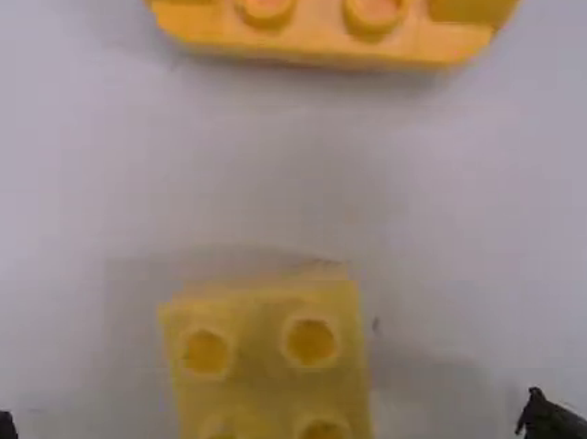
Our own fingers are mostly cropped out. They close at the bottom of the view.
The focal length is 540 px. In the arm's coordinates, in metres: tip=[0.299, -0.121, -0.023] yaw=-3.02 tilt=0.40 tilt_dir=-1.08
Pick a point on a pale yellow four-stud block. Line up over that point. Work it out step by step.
Pale yellow four-stud block: pixel (270, 387)
Going straight down, the gripper lands at: (271, 435)
Gap right in the picture: about 0.001 m
Gap up in the picture: about 0.011 m
Picture right, in the arm's axes = (cos(yaw), sin(yaw)) = (cos(-3.02), sin(-3.02)) = (-0.993, -0.121)
Picture up, in the arm's axes = (-sin(yaw), cos(yaw)) = (0.121, -0.993)
Move = gap right * picture right + gap up * picture up = 0.001 * (-0.993, -0.121) + 0.011 * (0.121, -0.993) = (0.000, -0.011) m
Target = tip + move = (0.299, -0.121) + (0.000, -0.011) = (0.299, -0.132) m
Length of the move = sqrt(0.000^2 + (-0.011)^2) = 0.011 m
Lined up to begin with (within 0.02 m)? 0.011 < 0.02, so yes
